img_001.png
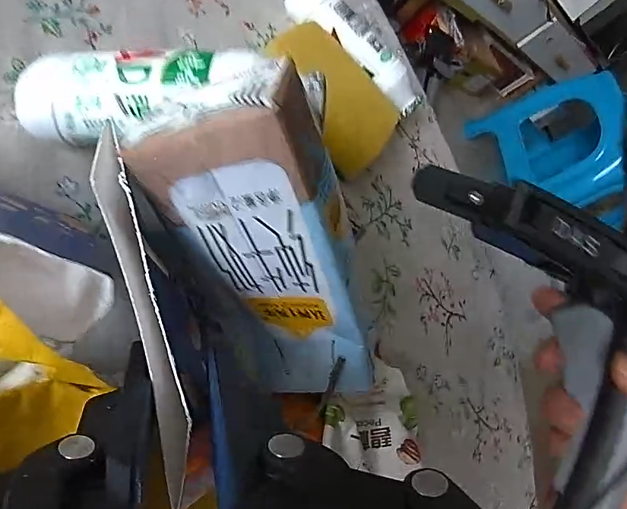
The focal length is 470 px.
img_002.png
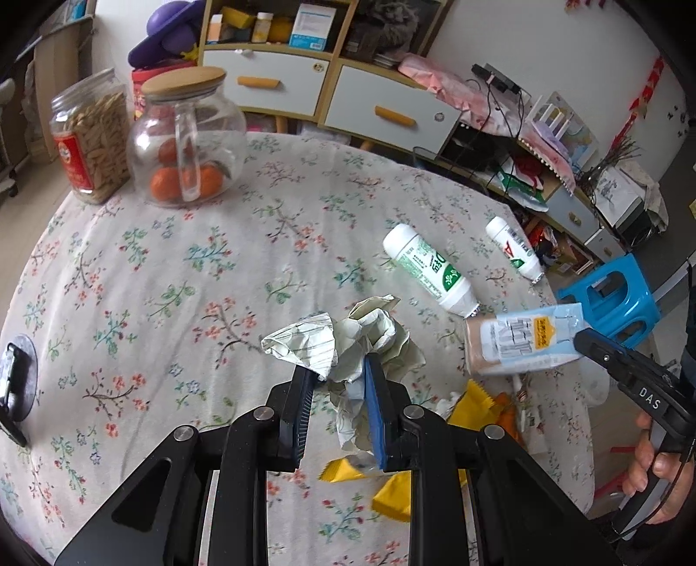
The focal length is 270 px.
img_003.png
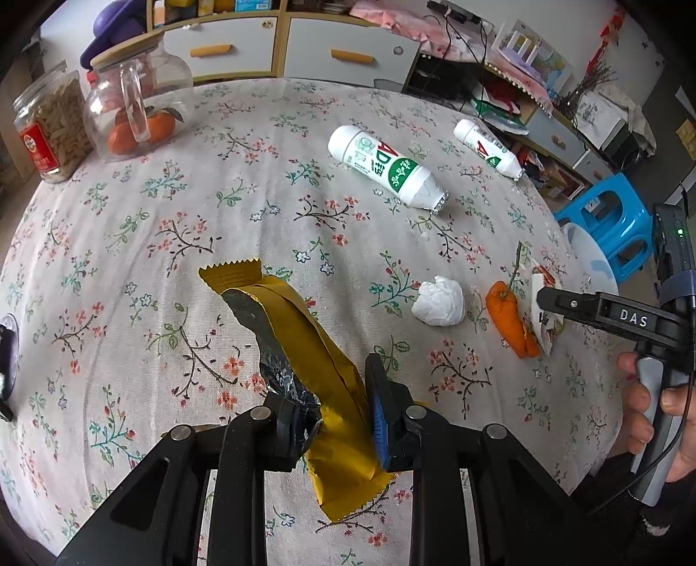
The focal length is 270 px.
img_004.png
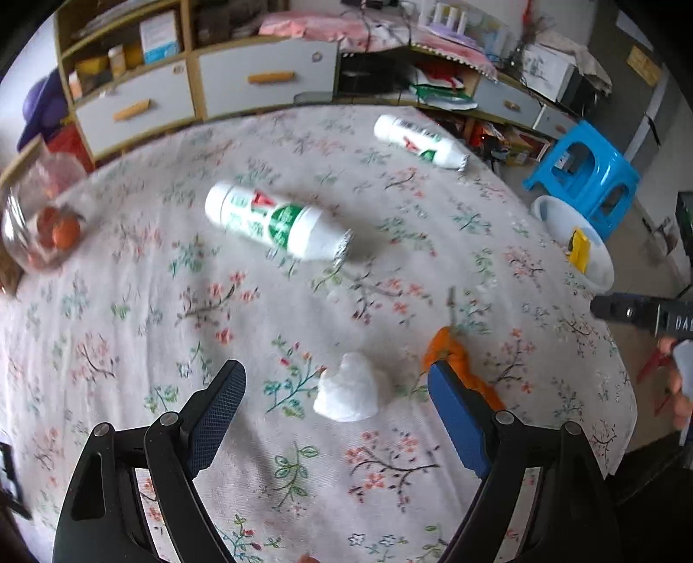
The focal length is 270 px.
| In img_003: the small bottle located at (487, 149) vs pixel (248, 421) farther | small bottle located at (487, 149) |
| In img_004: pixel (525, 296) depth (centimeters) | 19 |
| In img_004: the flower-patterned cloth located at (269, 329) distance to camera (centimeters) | 16 |
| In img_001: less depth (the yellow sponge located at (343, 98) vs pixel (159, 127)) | pixel (159, 127) |
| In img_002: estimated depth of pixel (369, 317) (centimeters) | 12 |
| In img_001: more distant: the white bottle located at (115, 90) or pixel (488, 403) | pixel (488, 403) |
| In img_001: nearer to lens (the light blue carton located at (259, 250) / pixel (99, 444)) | pixel (99, 444) |
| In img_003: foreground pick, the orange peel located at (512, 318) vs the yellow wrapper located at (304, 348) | yellow wrapper |
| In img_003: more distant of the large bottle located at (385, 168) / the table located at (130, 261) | large bottle |
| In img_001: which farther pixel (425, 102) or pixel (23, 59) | pixel (425, 102) |
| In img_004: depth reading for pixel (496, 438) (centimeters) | 6 |
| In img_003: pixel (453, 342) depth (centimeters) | 17 |
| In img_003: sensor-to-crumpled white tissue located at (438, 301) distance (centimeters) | 16 |
